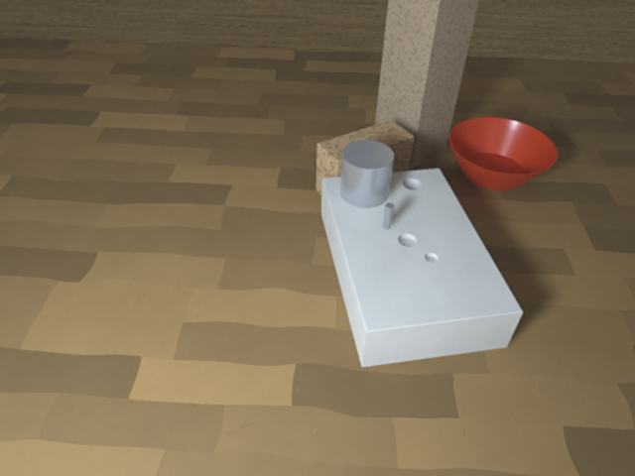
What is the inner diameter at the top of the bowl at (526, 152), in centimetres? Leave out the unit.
10.6
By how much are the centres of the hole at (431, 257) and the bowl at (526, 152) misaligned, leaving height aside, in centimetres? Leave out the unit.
20.0
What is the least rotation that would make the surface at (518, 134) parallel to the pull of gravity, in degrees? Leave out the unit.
30
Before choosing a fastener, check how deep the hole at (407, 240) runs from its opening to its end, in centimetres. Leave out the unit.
0.4
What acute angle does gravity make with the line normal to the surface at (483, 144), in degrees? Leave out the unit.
57
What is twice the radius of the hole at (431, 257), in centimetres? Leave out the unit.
1.1
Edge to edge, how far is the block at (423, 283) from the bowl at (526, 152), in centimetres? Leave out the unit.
3.8
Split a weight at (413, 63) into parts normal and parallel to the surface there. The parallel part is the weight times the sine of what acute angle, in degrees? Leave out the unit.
90
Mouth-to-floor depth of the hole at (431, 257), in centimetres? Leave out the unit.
0.4
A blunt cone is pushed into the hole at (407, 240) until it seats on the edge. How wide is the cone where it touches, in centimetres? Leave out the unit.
1.5
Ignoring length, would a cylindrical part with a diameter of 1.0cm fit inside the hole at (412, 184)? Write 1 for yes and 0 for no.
1
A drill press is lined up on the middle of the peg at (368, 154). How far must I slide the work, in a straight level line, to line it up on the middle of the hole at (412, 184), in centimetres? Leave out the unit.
4.6
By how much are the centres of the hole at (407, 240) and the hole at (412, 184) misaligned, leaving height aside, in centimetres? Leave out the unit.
7.5
